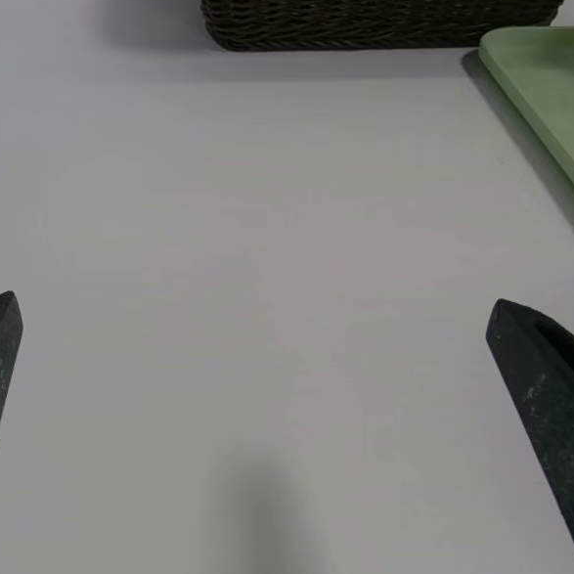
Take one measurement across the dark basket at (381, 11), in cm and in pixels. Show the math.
Actual size ≈ 23.7 cm
Opposite edges: (202, 14), (555, 14)
Size in the image = 555 - 202 = 353 px
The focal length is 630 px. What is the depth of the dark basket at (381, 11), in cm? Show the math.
Distance from the camera = focal length * actual size / size in the image = 630 * 23.7 / 353 = 42.3 cm
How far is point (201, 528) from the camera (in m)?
0.185
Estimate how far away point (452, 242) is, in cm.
27.6
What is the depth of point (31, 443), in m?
0.208
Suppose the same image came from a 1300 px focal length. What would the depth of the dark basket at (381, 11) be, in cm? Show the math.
Distance from the camera = focal length * actual size / size in the image = 1300 * 23.7 / 353 = 87.3 cm
